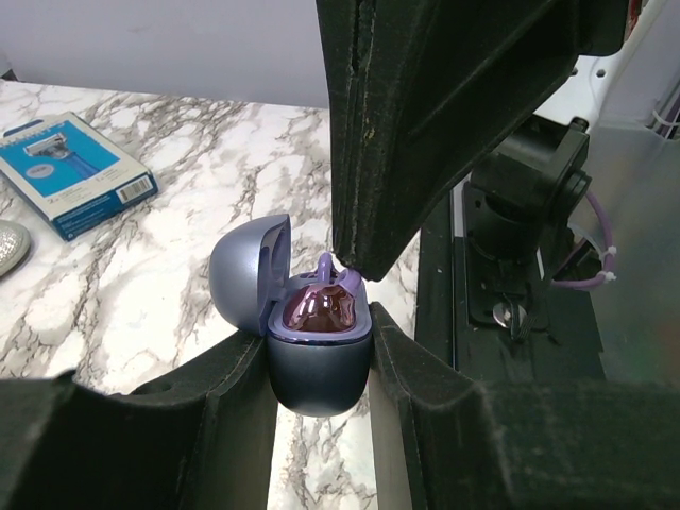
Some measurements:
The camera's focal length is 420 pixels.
What's the distance to the spot at pixel <352, 264> from the camera position? Roughly is fine. Write numbers in words. eleven centimetres
Along the viewing direction, how far away is the spot at pixel <574, 121>? Roughly is fine. Write numbers in words. thirty centimetres
What's the distance from my viewpoint to the spot at pixel <457, 281>? Roughly is fine. Write numbers in words. forty-one centimetres
Does the spot at pixel <489, 327> lie beyond 50 centimetres of the camera? Write 1 for yes and 0 for no. 0
I'd like the distance from the camera to the spot at pixel <55, 126>. Roughly is fine. Write numbers in words. fifty-two centimetres
Looking at this photo, what's the depth of the spot at pixel <91, 264>? Roughly is fine. Write numbers in words. forty-two centimetres
